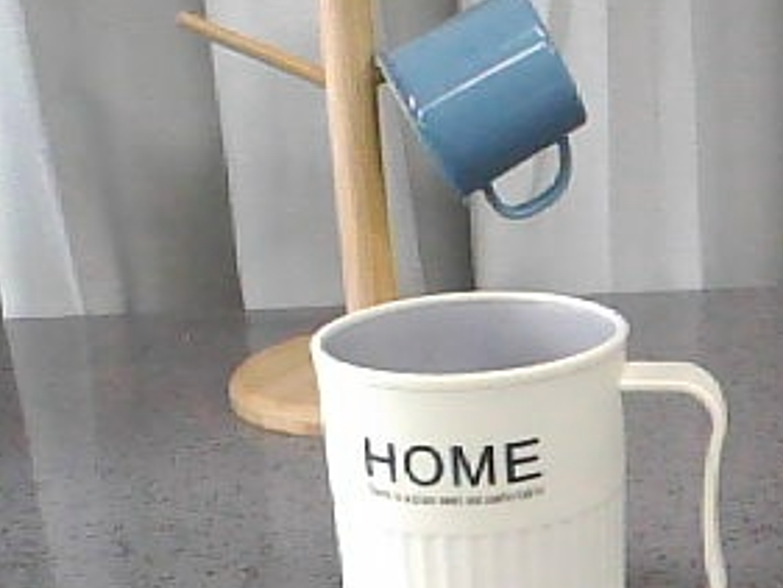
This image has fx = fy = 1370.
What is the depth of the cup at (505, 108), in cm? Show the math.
Actual size ~ 6.7 cm
Endpoints: (429, 150), (569, 74)
Size in pixels = sqrt((569 - 429)**2 + (150 - 74)**2) = 159 px
Depth = focal length * actual size / size in pixels = 1370 * 6.7 / 159 = 57.7 cm
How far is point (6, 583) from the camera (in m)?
0.45
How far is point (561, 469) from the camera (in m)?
0.34
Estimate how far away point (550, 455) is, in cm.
33.3
